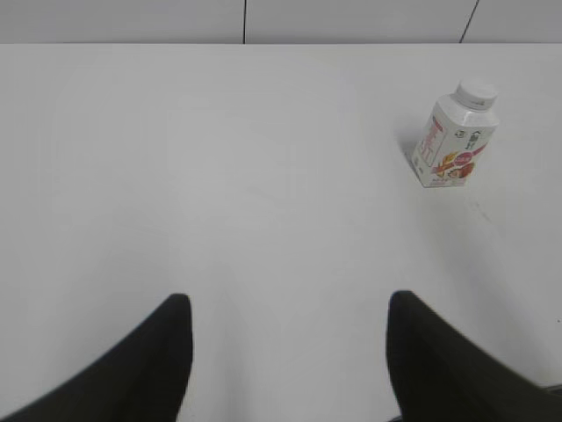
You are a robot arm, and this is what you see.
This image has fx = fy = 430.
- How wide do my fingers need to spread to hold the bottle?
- Around 6.5 cm
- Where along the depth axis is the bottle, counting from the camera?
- Around 46.2 cm
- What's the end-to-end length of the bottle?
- Around 12.3 cm
